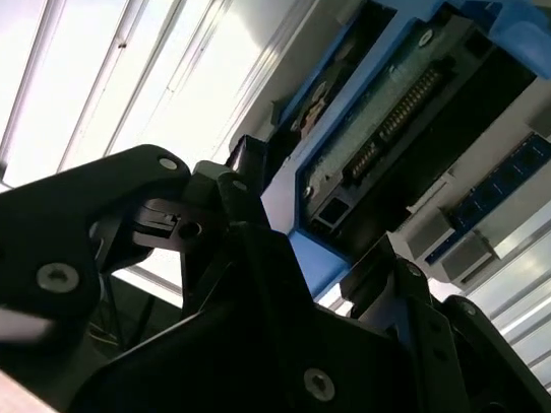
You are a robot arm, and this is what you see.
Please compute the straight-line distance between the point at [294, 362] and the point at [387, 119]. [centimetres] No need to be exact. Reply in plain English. About 7 cm.
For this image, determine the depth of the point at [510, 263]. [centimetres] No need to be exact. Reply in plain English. It's about 32 cm away.
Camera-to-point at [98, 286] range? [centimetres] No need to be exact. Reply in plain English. Close to 7 cm.
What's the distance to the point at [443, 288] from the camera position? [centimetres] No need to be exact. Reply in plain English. It's about 33 cm away.
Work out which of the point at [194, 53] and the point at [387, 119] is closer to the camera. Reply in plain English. The point at [387, 119] sits closer.
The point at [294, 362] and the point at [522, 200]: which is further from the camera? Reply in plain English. The point at [522, 200] is farther.
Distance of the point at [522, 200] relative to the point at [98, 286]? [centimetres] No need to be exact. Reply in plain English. Straight line: 29 cm.
